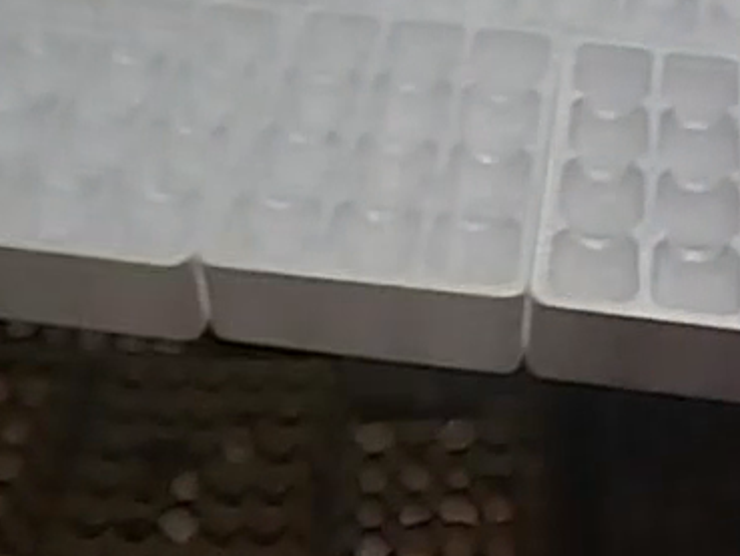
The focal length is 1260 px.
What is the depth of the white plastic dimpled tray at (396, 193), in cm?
80.3
